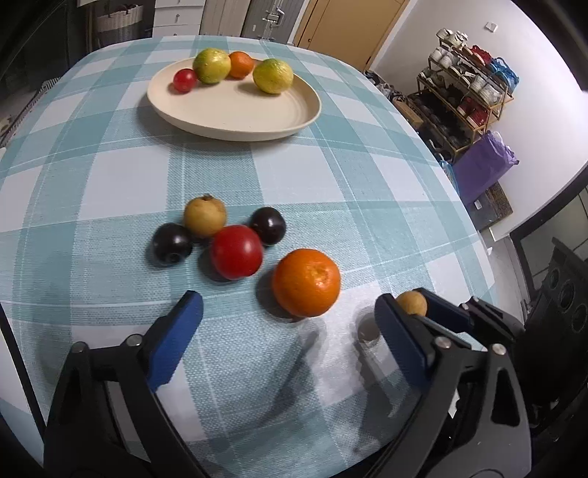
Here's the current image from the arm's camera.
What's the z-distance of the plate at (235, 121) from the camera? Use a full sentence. Looking through the camera, the plate at (235, 121) is about 20.8 centimetres away.
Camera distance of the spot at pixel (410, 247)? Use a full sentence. The spot at pixel (410, 247) lies at roughly 20.5 centimetres from the camera.
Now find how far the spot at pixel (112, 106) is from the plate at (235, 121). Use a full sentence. A straight line from the plate at (235, 121) to the spot at pixel (112, 106) would be 16.1 centimetres long.
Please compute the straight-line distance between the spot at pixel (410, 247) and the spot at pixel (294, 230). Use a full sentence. The distance separating the spot at pixel (410, 247) and the spot at pixel (294, 230) is roughly 12.5 centimetres.
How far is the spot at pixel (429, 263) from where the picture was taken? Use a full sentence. The spot at pixel (429, 263) appears at a camera distance of 20.4 centimetres.
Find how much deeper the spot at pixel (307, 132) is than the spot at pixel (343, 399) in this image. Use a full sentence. The camera's distance to the spot at pixel (307, 132) is greater than its distance to the spot at pixel (343, 399) by 12.2 centimetres.
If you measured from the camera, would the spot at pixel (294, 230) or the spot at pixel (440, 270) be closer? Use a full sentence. Of the spot at pixel (294, 230) and the spot at pixel (440, 270), the camera is closer to the spot at pixel (294, 230).
